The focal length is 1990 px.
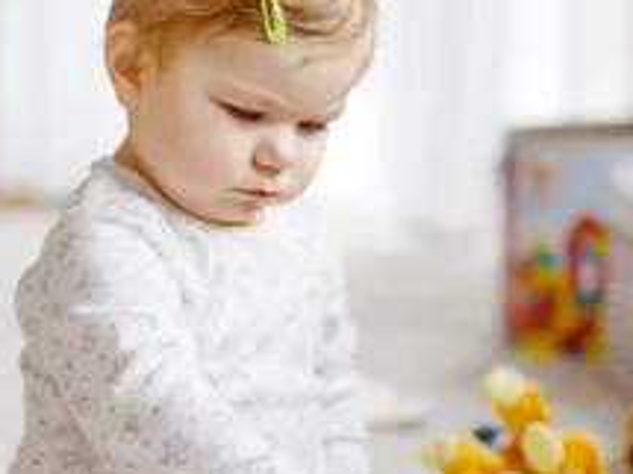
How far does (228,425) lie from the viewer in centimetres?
109

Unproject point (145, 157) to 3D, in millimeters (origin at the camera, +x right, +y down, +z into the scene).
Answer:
(-102, -48, 1192)

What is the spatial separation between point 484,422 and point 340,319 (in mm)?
525

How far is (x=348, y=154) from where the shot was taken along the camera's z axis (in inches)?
126

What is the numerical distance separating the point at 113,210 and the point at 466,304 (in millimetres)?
1318

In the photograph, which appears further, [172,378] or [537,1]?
[537,1]

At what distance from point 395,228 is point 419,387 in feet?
3.45

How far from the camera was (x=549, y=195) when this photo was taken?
7.08 feet

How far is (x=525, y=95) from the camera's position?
10.1ft

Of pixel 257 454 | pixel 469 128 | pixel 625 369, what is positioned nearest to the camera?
pixel 257 454

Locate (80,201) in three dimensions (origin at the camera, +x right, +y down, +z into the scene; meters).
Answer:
(-0.14, -0.02, 1.17)

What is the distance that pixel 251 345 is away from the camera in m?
1.23

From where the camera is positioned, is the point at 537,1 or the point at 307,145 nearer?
the point at 307,145

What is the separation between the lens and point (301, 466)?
1.26 m

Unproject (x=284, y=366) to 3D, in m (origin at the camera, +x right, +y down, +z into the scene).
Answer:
(-0.02, 0.08, 1.26)

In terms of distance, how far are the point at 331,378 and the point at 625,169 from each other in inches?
29.8

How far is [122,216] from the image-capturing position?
3.82ft

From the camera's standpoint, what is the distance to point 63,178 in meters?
3.22

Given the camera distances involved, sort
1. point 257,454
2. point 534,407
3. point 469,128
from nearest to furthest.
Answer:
point 257,454 → point 534,407 → point 469,128

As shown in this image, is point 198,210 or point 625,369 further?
point 625,369

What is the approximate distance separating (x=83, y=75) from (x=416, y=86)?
22.1 inches

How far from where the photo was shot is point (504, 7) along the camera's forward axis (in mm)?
2966

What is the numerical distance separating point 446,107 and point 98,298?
1899mm
